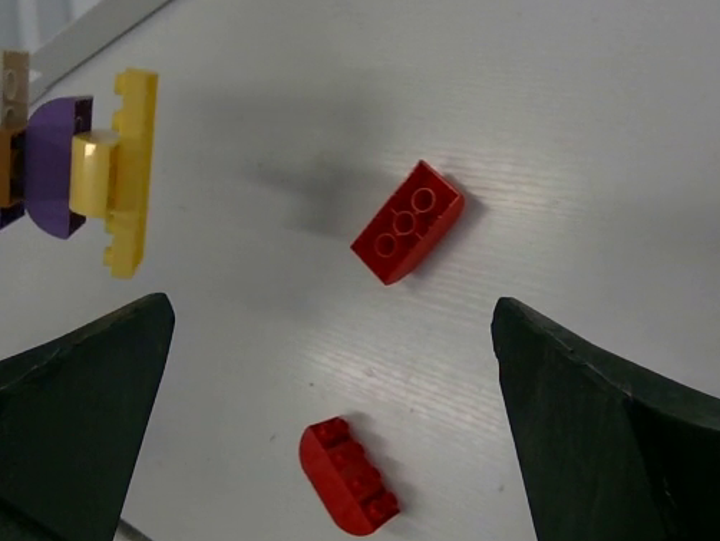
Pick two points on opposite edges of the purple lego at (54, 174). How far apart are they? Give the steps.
Real size ≈ 5.9 cm
Endpoints: (51, 233), (59, 97)
Apparent size = √((59 - 51)² + (233 - 97)²) = 136 px
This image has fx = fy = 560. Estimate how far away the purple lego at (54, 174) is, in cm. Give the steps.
Depth = focal length · real size / apparent size = 560 · 5.9 / 136 = 24.3 cm
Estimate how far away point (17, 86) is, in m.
0.242
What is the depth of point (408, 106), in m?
0.331
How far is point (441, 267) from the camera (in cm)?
31.2
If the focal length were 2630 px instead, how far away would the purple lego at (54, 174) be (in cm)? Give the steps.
Depth = focal length · real size / apparent size = 2630 · 5.9 / 136 = 114.1 cm
